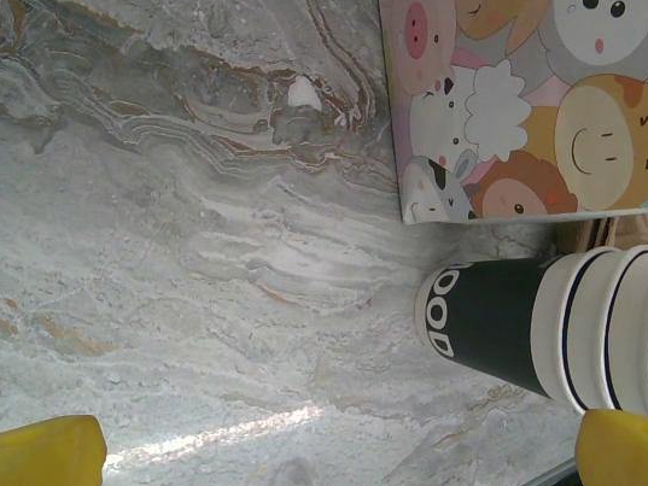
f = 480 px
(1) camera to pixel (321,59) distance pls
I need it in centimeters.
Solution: Approximately 27.3 centimeters
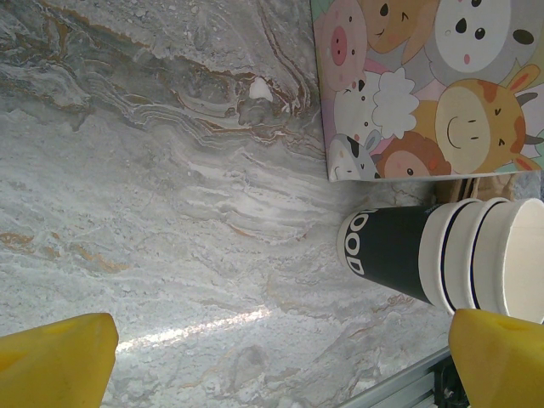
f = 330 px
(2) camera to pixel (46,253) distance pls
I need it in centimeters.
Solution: Approximately 18.9 centimeters
